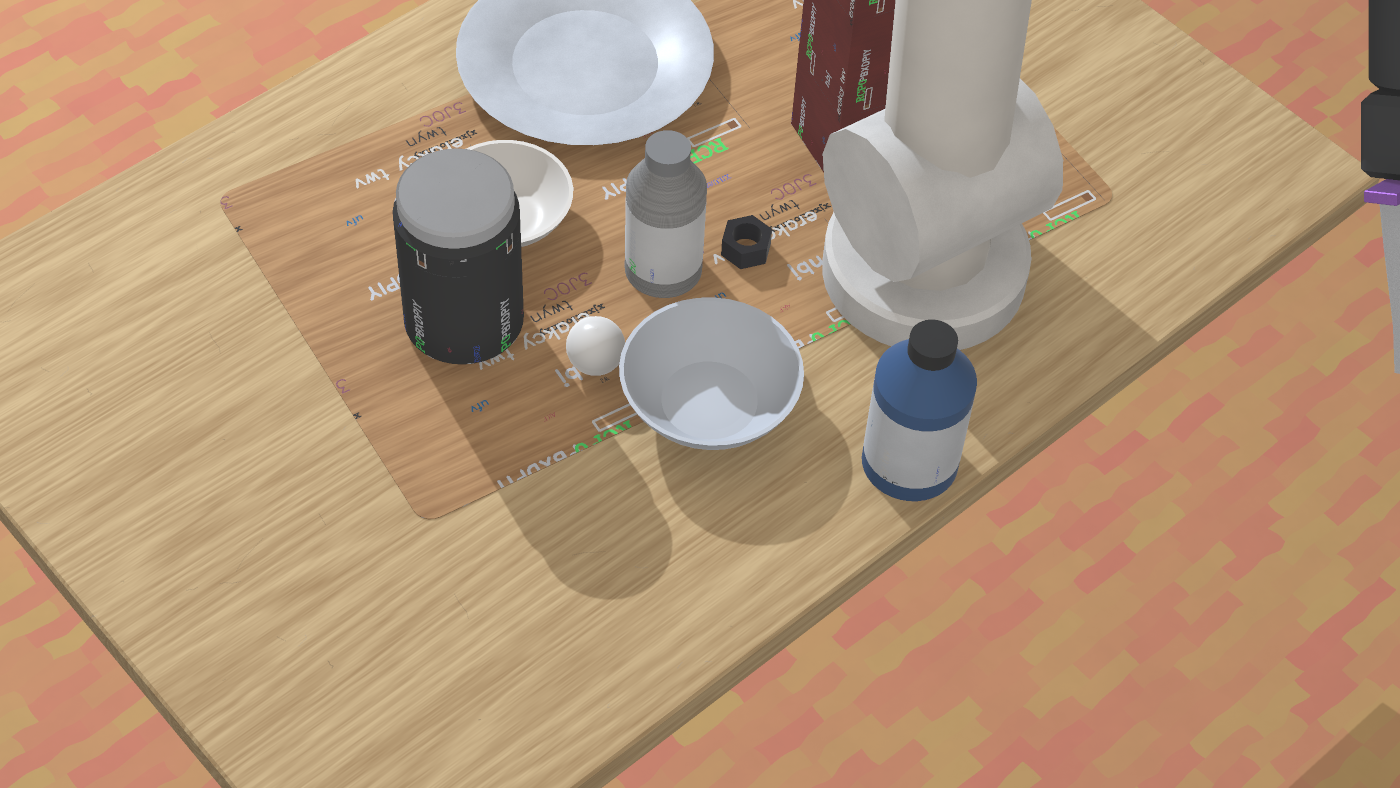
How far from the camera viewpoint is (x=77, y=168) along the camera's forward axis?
2558mm

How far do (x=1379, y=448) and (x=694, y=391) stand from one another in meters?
1.111

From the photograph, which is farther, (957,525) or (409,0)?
(409,0)

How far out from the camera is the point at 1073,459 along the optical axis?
237.6 centimetres

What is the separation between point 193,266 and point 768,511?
441mm

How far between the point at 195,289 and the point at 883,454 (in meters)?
0.490

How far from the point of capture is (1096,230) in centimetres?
165.0

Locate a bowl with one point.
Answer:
[711, 372]

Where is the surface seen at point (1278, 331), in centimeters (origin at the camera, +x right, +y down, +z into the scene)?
(62.3, -6.7, 248.6)

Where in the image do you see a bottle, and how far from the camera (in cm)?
[665, 218], 153.0 cm

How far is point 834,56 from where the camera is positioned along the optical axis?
158.1cm

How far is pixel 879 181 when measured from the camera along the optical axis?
148.4 centimetres

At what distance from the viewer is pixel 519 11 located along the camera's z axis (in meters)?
1.744

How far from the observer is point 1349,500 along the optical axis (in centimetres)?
235.8

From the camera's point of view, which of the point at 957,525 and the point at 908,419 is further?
the point at 957,525

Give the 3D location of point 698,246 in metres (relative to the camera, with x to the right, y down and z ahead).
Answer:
(-0.001, -0.101, 1.572)

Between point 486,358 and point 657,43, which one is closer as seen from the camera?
point 486,358

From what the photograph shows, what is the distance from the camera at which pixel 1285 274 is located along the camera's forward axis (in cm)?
253.4

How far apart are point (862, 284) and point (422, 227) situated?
30.9cm
